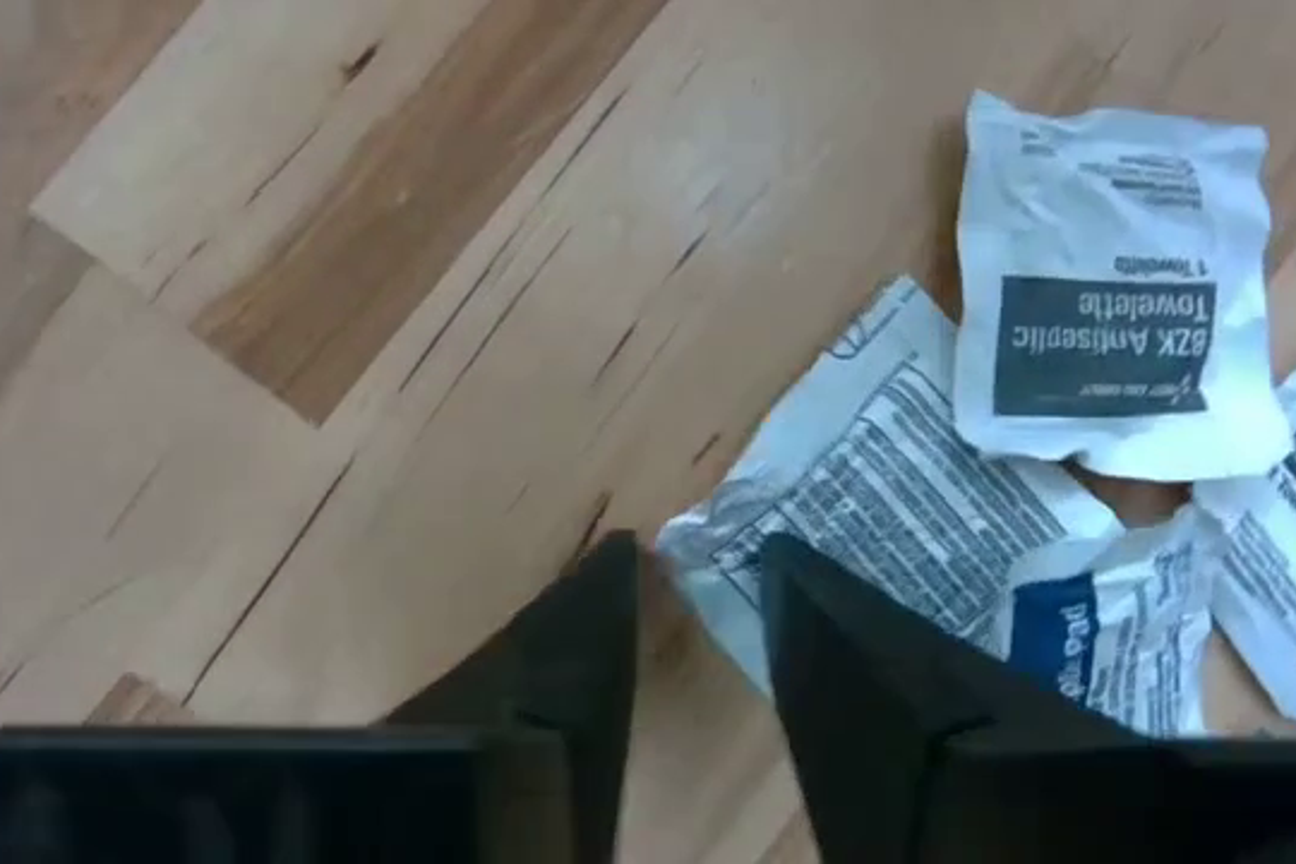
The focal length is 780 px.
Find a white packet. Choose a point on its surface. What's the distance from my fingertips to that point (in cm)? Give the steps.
Where the fingertips would meet: at (694, 573), depth: about 11.0 cm
White packet: at (1114, 375), depth: about 9.3 cm
Ahead = object depth - fingertip depth = 9.3 - 11.0 = -1.7 cm
Right of the fingertips: about 5.0 cm
Down from the fingertips: about -2.7 cm
Total distance = sqrt(ahead^2 + right^2 + down^2) = sqrt((-1.7)^2 + 5.0^2 + (-2.7)^2) = 5.9 cm
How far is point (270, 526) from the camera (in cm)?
8.7
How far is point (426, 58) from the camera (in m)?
0.084
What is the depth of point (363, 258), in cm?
8.5
